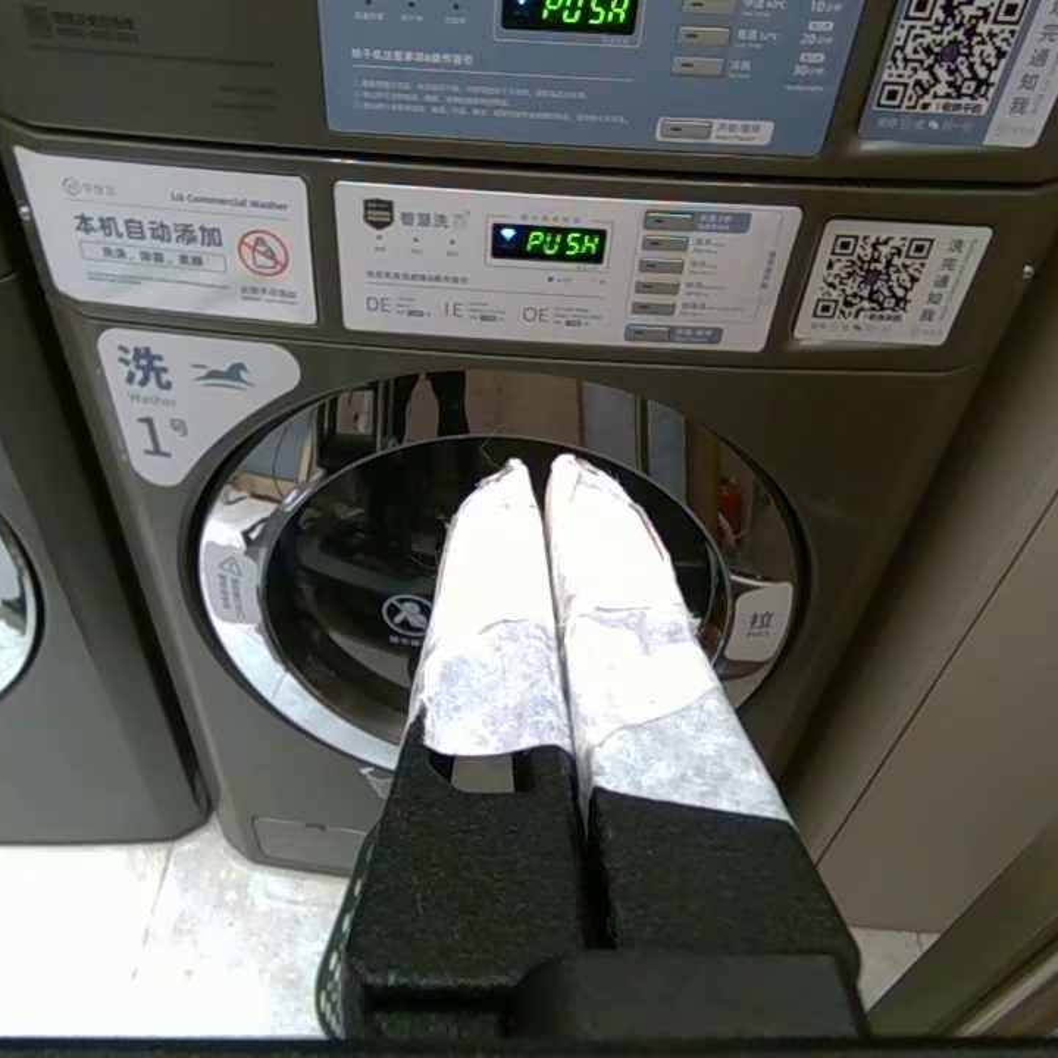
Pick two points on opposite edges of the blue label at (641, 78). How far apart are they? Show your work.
True size ~ 27.9 cm
Endpoints: (325, 78), (841, 78)
Size in pixels = 841 - 325 = 516 px
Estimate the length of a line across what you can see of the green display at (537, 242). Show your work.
True size ~ 7.0 cm
Endpoints: (491, 240), (605, 246)
Size in pixels = sqrt((605 - 491)**2 + (246 - 240)**2) = 114 px
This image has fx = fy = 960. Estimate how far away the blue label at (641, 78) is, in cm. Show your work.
Distance from the camera = focal length * true size / size in pixels = 960 * 27.9 / 516 = 51.9 cm
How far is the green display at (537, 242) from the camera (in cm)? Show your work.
Distance from the camera = focal length * true size / size in pixels = 960 * 7.0 / 114 = 58.9 cm
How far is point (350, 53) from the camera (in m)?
0.516
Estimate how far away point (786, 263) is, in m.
0.592
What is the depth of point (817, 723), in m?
1.046
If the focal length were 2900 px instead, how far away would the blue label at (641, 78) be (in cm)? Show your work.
Distance from the camera = focal length * true size / size in pixels = 2900 * 27.9 / 516 = 156.8 cm
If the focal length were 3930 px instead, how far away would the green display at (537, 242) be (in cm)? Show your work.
Distance from the camera = focal length * true size / size in pixels = 3930 * 7.0 / 114 = 241.3 cm
